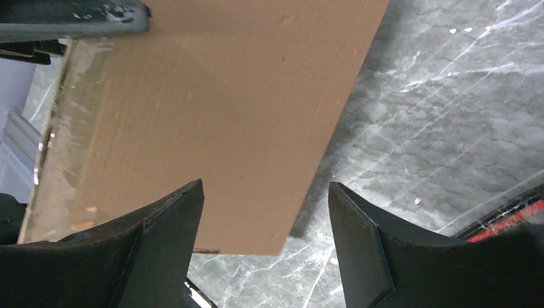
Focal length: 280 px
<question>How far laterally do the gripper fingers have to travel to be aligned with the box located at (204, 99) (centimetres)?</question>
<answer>left: 4.2 centimetres</answer>
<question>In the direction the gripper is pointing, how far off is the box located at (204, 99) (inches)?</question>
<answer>about 2.4 inches</answer>
